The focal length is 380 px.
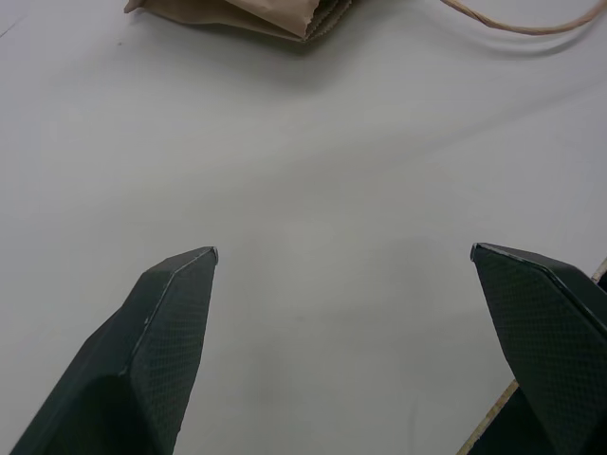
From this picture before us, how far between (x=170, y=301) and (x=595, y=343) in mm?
73

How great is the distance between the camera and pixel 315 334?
12.3 cm

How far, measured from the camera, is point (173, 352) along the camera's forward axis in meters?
0.069

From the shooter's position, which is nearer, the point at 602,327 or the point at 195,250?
the point at 602,327

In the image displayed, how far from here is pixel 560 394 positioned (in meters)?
0.067

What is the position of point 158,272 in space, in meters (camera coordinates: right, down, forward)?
(-0.029, 0.009, 0.075)

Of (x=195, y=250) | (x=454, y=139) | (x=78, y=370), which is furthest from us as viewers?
(x=454, y=139)

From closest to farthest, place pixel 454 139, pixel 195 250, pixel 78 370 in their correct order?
pixel 78 370, pixel 195 250, pixel 454 139

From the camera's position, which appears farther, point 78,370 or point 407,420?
point 407,420

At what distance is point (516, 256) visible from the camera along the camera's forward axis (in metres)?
0.083

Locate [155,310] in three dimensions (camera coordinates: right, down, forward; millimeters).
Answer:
(-26, 15, 64)

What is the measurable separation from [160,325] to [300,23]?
14.4 centimetres

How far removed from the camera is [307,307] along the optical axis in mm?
127

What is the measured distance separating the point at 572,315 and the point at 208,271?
77 millimetres

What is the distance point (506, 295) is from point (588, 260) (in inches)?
2.14

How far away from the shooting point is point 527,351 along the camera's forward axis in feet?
0.251

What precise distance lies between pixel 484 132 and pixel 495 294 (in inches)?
3.20

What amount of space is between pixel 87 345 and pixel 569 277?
0.087 m

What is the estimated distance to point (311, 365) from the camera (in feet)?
0.388

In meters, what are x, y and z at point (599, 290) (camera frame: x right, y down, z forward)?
(0.053, 0.012, 0.066)

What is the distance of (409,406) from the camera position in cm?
10.7

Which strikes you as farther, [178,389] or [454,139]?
[454,139]

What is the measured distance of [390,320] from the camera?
4.57 inches
